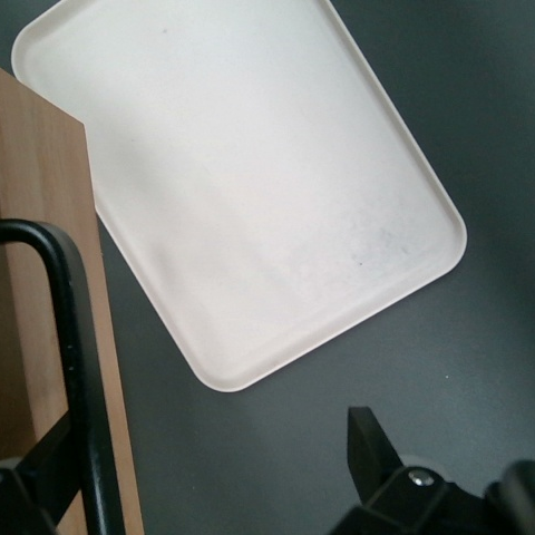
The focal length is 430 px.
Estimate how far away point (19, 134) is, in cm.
19.2
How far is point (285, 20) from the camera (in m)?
0.371
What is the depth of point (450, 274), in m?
0.374
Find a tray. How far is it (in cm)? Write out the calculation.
Pixel: (272, 203)
Edge pixels: (106, 225), (368, 68)
Apparent span = √((368 - 106)² + (225 - 68)²) = 305 px
Real span ≈ 27.0 cm
Distance from the camera = focal length × real span / apparent span = 430 × 27.0 / 305 = 38.1 cm
